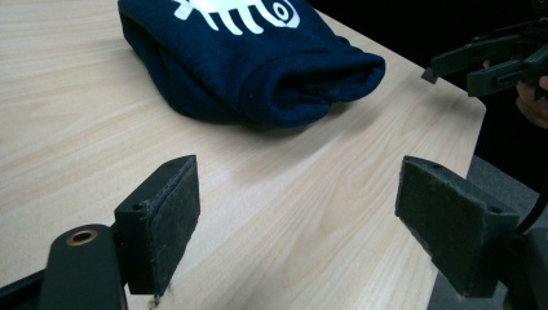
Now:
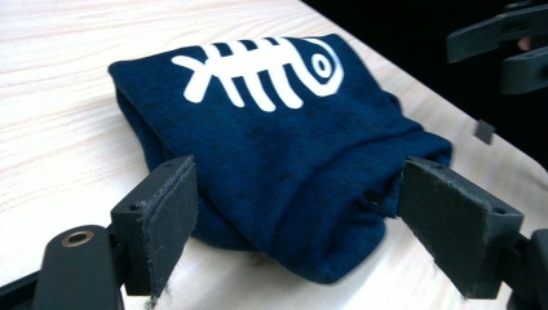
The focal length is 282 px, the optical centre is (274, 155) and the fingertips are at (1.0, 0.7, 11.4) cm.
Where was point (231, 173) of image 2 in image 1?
[210, 59]
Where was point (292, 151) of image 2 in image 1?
[253, 49]
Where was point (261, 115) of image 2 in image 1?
[232, 36]
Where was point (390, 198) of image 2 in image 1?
[333, 89]
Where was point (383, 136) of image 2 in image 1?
[326, 50]
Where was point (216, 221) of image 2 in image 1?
[200, 92]
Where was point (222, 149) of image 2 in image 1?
[202, 46]
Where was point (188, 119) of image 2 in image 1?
[177, 26]
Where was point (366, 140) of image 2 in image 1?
[312, 50]
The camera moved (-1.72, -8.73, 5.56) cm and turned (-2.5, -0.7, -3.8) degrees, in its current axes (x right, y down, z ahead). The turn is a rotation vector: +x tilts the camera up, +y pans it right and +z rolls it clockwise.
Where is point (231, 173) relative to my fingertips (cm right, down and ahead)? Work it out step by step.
Same point in image 1: (210, 59)
Lens distortion: small
Without the rotation = (210, 59) rotated by (2.5, 0.7, 3.8) degrees = (220, 41)
Disparity in y = 41 - 173 = -132 px
Pixels from centre = 41 - 155 = -114 px
Depth = (focal length · move down - pixels from centre · move ahead) / disparity = (282 · (-8.73) - (-114) · 5.56) / (-132) = (-2461.86 - (-633.84)) / (-132) = -1828.02 / (-132) = 13.8 cm
Right of the camera = (x - centre x) · depth / focal length = (231 - 274) · 13.8 / 282 = -2.1 cm
Down from the camera = (y - centre y) · depth / focal length = (173 - 155) · 13.8 / 282 = 0.9 cm
Offset = (right, down, depth) - fingertips = (-2.1, 0.9, 13.8) - (1.0, 0.7, 11.4) = (-3.1, 0.2, 2.4) cm
Would closing now pinch that exact spot? no
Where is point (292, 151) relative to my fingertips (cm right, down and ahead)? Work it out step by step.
Same point in image 1: (253, 49)
Lens distortion: small
Without the rotation = (253, 49) rotated by (2.5, 0.7, 3.8) degrees = (264, 34)
Disparity in y = 34 - 151 = -117 px
Pixels from centre = 34 - 155 = -121 px
Depth = (focal length · move down - pixels from centre · move ahead) / disparity = (282 · (-8.73) - (-121) · 5.56) / (-117) = (-2461.86 - (-672.76)) / (-117) = -1789.1 / (-117) = 15.3 cm
Right of the camera = (x - centre x) · depth / focal length = (292 - 274) · 15.3 / 282 = 1.0 cm
Down from the camera = (y - centre y) · depth / focal length = (151 - 155) · 15.3 / 282 = -0.2 cm
Offset = (right, down, depth) - fingertips = (1.0, -0.2, 15.3) - (1.0, 0.7, 11.4) = (0.0, -0.9, 3.9) cm
Would closing now pinch that exact spot? no
